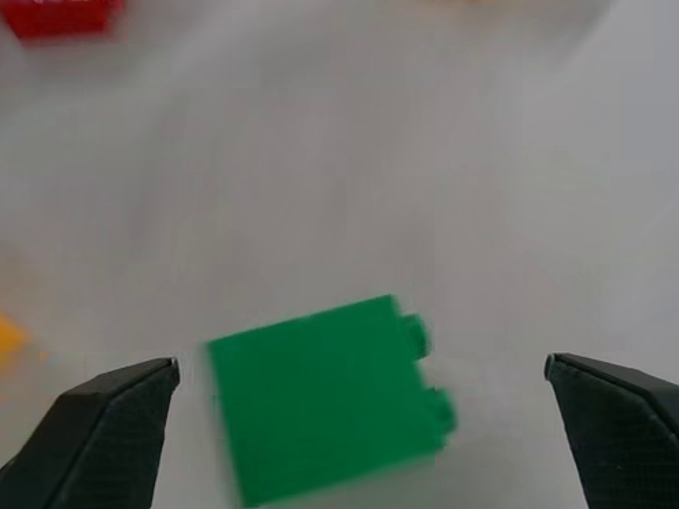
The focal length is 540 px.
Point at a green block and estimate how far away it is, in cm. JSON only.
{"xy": [327, 399], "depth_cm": 10.0}
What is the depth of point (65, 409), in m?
0.074
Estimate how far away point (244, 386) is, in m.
0.102
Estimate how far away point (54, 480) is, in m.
0.061
